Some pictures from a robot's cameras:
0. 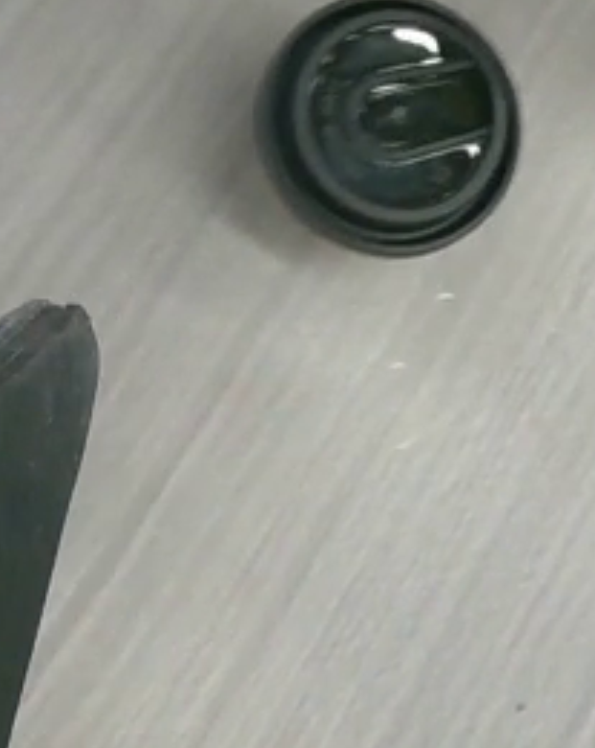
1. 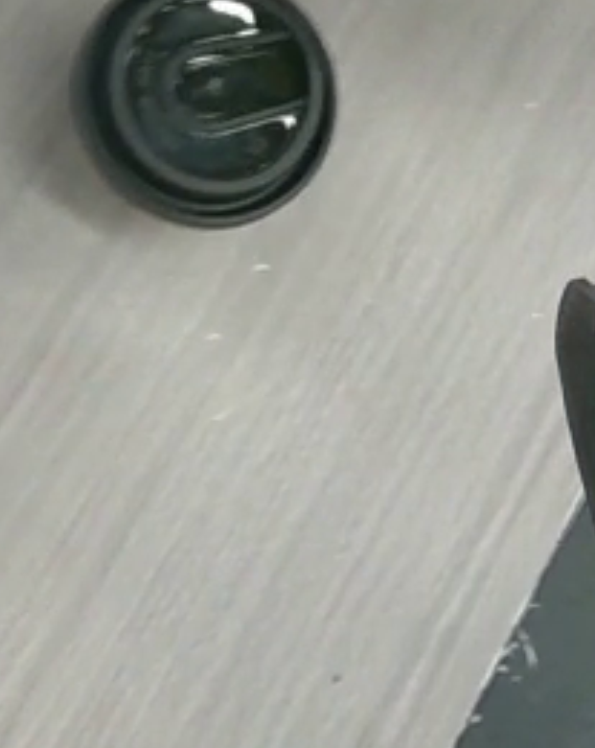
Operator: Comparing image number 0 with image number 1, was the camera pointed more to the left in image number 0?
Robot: Yes.
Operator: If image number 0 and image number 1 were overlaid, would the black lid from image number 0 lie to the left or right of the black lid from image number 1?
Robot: Right.
